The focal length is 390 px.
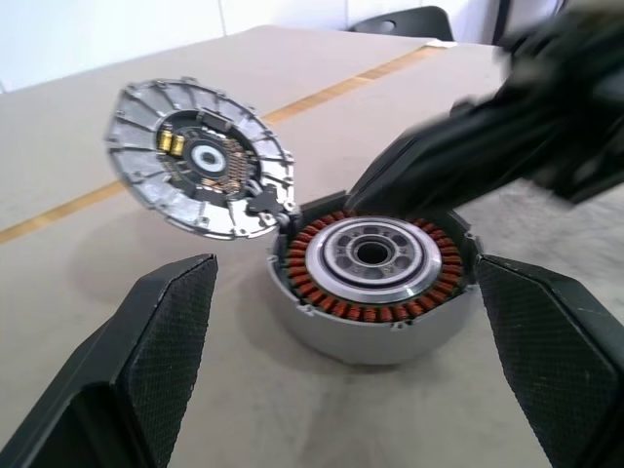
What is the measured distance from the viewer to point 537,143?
11.7 centimetres

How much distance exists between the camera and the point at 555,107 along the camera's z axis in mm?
116

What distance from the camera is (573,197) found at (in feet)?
0.414

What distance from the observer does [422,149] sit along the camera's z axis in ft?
0.407

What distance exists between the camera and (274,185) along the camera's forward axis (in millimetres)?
195

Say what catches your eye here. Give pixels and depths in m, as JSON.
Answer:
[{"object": "copper-wound motor housing", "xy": [372, 284], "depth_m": 0.153}]

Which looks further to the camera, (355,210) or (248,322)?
(248,322)

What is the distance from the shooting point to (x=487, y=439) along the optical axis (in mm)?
119

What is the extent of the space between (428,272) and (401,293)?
17mm

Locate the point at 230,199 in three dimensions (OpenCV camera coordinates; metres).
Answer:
(-0.037, -0.017, 0.179)

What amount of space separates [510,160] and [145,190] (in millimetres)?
135

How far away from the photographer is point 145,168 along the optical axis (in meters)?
0.160

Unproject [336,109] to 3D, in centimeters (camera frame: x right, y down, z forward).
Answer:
(2.6, -12.1, 36.5)

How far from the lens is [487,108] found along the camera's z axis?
128mm

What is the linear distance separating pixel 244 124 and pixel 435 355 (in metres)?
0.150

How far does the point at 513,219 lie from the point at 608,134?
10.5 centimetres

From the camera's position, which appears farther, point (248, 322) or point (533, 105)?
point (248, 322)

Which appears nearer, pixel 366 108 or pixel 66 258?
pixel 66 258
